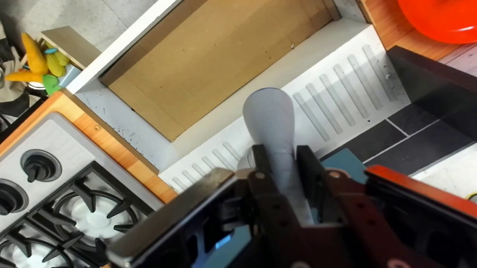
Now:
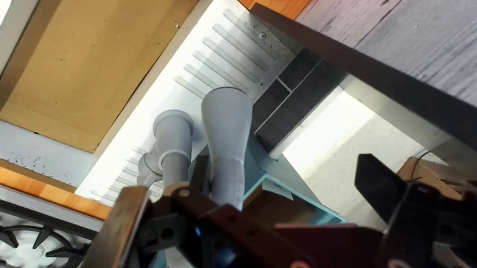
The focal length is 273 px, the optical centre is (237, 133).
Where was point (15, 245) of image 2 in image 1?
[93, 210]
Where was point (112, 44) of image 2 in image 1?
[231, 49]
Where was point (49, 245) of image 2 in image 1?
[117, 219]
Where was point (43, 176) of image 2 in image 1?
[136, 152]
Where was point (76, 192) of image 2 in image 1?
[160, 176]
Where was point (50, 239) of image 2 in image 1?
[122, 214]
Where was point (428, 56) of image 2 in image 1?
out of view
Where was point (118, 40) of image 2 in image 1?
[237, 47]
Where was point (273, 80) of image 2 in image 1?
[381, 120]
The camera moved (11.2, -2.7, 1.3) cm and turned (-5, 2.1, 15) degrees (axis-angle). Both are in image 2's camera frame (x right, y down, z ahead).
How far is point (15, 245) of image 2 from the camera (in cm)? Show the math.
Same point in image 1: (93, 210)
Lens distortion: small
Corrected for the turn = (93, 210) rotated by (5, -2.1, -15) degrees = (106, 222)
Parallax in x = 106 - 15 = 91 px
Pixels from centre = 106 - 237 = -131 px
Depth = (focal length * move right - pixels from centre * move ahead) / parallax = (273 * 11.2 - (-131) * 1.3) / 91 = (3057.6 - (-170.3)) / 91 = 3227.9 / 91 = 35.5 cm
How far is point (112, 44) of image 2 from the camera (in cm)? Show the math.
Same point in image 1: (231, 49)
Lens distortion: small
Corrected for the turn = (231, 49) rotated by (5, -2.1, -15) degrees = (195, 28)
Parallax in x = 195 - 112 = 83 px
Pixels from centre = 195 - 237 = -42 px
Depth = (focal length * move right - pixels from centre * move ahead) / parallax = (273 * 11.2 - (-42) * 1.3) / 83 = (3057.6 - (-54.6)) / 83 = 3112.2 / 83 = 37.5 cm
